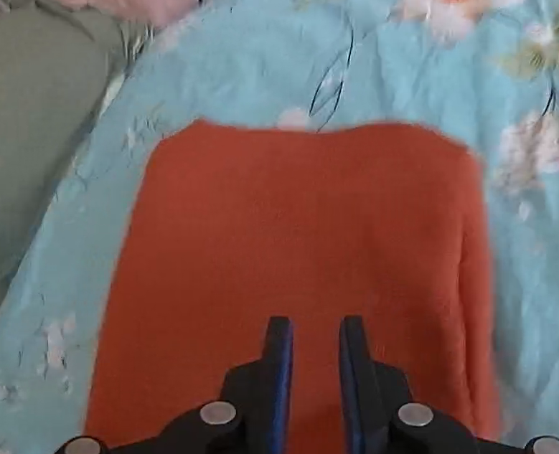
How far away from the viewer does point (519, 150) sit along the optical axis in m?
0.214

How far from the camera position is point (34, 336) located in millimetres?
399

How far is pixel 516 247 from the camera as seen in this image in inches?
7.38

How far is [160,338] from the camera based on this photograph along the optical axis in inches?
8.92

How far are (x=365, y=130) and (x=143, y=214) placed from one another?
156 mm

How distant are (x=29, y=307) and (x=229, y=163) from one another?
13.03 inches

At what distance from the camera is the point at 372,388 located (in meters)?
0.089

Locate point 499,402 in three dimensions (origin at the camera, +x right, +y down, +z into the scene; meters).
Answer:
(0.086, 0.071, 0.150)

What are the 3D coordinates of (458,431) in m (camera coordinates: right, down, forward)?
(0.032, 0.038, 0.070)

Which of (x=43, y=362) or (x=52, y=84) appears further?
(x=52, y=84)

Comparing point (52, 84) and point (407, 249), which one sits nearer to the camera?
point (407, 249)

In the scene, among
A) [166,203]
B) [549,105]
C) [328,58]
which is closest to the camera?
[549,105]

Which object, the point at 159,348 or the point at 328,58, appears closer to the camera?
the point at 159,348

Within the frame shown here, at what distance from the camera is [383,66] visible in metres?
0.298

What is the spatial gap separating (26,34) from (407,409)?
726 millimetres

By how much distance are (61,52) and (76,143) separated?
0.145 m

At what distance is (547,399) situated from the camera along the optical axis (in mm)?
138

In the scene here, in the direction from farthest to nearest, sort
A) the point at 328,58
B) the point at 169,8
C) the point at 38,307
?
the point at 169,8, the point at 38,307, the point at 328,58

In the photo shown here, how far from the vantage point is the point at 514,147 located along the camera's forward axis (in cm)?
21.7

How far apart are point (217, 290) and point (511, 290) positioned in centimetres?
14.4

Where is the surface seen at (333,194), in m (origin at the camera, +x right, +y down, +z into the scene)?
(0.027, -0.017, 0.224)

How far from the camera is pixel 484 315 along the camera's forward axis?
0.486 ft

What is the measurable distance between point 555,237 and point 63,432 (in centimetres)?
35.8
